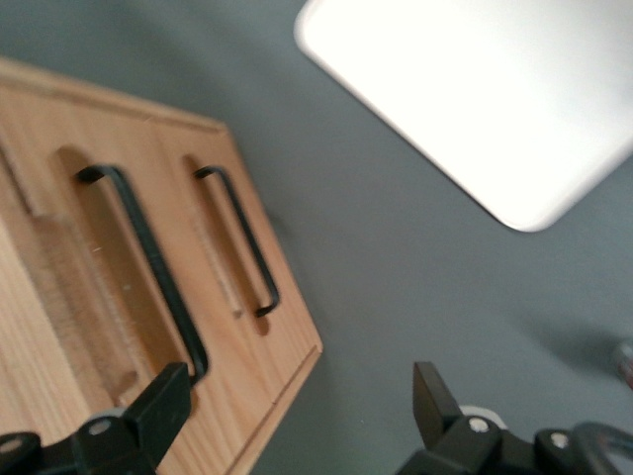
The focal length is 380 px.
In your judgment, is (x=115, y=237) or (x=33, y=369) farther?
(x=115, y=237)

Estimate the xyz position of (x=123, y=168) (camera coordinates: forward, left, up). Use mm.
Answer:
(318, 166, 58)

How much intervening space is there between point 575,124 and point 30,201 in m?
0.508

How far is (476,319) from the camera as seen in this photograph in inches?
18.97

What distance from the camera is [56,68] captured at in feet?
1.909

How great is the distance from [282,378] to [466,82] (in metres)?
0.396

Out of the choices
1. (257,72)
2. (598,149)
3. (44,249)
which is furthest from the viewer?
(257,72)

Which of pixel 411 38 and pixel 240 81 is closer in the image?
pixel 411 38

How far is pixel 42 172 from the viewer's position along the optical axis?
0.814ft

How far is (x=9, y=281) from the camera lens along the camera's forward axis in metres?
0.210

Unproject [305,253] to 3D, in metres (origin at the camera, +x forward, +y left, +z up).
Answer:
(0.530, 0.022, -0.022)

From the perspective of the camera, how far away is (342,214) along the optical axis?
506 millimetres

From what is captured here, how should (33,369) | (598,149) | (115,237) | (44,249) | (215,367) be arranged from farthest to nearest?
1. (598,149)
2. (215,367)
3. (115,237)
4. (44,249)
5. (33,369)

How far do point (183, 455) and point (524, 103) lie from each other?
0.474 meters

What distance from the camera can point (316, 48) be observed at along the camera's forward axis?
0.475 meters

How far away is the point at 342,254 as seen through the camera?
0.516 metres

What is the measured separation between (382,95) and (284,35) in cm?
15.0

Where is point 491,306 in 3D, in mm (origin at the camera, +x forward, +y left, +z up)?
(474, -213, -85)

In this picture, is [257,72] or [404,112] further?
[257,72]

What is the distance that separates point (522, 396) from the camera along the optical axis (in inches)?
18.94

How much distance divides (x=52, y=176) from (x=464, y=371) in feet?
1.611

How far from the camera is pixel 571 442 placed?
86mm

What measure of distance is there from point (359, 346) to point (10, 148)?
17.27 inches
